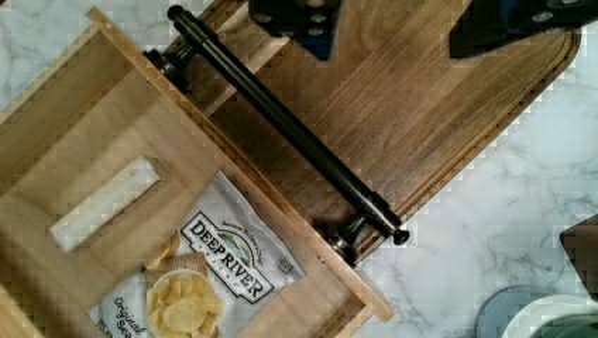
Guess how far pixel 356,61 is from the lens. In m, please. Around 0.463 metres.
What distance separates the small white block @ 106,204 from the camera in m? Around 0.419 metres.
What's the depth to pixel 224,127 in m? Around 0.467 metres.
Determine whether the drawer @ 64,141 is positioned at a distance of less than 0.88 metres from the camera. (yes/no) Yes.
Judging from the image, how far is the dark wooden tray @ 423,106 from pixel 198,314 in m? Around 0.301 metres.
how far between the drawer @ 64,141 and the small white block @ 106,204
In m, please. Around 0.099 metres.
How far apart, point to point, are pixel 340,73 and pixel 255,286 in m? Around 0.233 metres.
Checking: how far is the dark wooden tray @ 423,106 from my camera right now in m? Around 0.452 metres.
